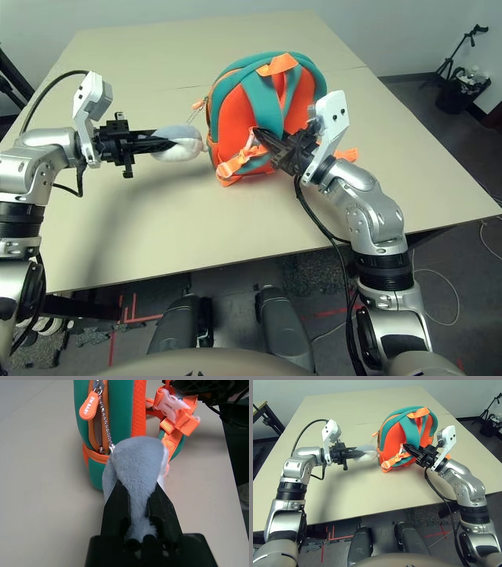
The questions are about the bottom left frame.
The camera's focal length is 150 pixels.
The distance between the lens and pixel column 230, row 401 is 0.22 m.
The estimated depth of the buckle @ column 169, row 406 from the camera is 0.20 m.
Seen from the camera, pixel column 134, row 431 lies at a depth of 0.18 m.
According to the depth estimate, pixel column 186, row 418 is 0.19 m from the camera.
